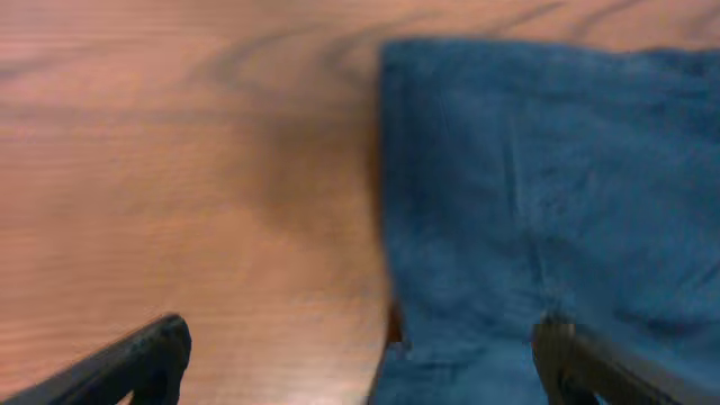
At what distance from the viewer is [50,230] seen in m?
0.253

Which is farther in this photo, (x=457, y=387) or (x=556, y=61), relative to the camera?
(x=556, y=61)

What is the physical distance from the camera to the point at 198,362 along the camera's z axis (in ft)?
0.782

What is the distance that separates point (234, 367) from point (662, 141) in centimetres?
35.9

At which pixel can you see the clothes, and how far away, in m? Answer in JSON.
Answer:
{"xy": [540, 192], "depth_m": 0.271}

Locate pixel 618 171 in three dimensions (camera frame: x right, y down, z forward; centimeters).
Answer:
(19.5, -2.4, 27.7)

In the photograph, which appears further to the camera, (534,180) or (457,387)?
(534,180)

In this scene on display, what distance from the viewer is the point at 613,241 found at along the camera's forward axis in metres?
0.263

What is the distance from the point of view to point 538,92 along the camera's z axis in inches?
11.40

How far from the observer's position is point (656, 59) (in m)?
0.300

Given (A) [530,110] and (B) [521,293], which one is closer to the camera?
(B) [521,293]

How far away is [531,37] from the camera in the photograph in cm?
30.0

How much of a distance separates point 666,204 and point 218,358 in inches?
13.37

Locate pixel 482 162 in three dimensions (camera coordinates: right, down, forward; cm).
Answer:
(9.0, -3.1, 27.5)

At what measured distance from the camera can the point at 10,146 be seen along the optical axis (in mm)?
265

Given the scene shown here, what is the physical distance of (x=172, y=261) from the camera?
0.252 meters

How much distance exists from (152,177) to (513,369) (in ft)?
0.941

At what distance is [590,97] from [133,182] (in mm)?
357
